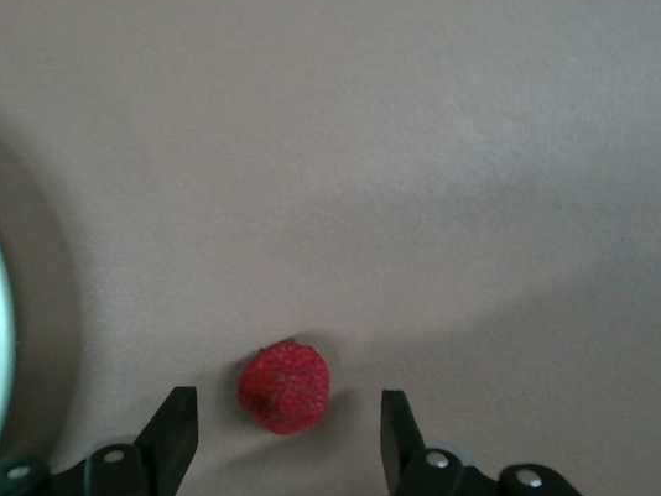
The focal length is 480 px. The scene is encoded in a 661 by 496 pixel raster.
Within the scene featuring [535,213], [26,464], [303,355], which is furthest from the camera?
[535,213]

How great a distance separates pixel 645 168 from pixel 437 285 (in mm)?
98

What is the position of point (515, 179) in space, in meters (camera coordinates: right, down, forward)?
(0.073, -0.027, 0.190)

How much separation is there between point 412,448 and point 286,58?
143 millimetres

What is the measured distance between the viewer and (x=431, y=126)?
188 millimetres

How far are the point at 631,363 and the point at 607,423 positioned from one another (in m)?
0.026

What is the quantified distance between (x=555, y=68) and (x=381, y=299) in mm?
116

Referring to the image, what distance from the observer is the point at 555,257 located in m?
0.190

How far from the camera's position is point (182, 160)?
0.585 feet

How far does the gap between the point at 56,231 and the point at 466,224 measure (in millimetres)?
153

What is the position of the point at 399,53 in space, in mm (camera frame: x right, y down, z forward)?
(27, -76, 188)

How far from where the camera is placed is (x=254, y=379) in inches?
6.53

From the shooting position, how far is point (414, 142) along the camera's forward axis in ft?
0.613

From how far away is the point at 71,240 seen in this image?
172mm

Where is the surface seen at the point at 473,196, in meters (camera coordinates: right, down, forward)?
(0.056, -0.020, 0.188)

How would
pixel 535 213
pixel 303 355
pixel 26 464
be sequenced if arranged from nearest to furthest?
pixel 26 464 < pixel 303 355 < pixel 535 213

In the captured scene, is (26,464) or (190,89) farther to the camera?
(190,89)

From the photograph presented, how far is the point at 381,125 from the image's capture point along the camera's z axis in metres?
0.186

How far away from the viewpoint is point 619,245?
192 millimetres

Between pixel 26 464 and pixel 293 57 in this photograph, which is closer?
pixel 26 464

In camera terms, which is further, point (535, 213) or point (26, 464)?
point (535, 213)

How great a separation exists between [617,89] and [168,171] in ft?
0.592

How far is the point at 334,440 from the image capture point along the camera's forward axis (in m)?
0.179
